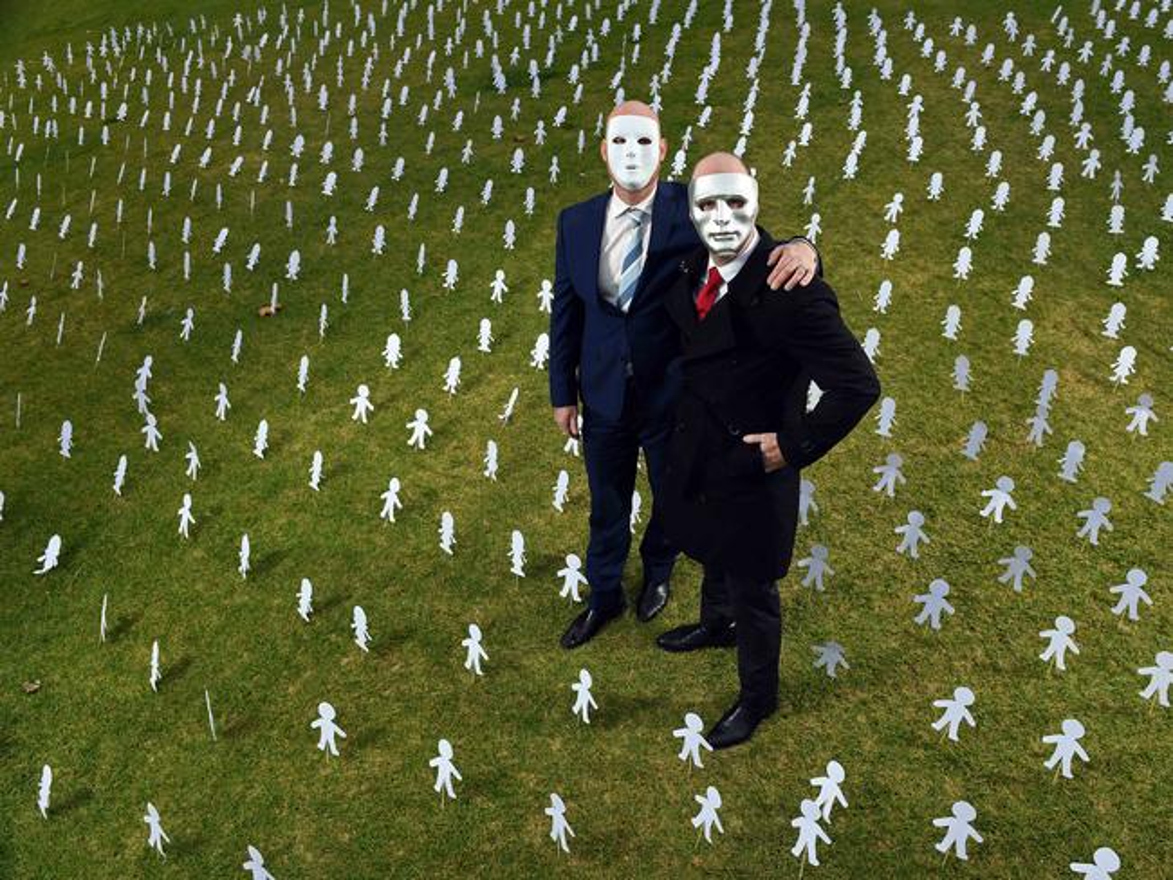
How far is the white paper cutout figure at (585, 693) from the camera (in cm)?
409.4
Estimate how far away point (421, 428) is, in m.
5.977
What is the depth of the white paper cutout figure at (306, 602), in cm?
476.6
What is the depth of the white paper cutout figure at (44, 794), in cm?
385.9
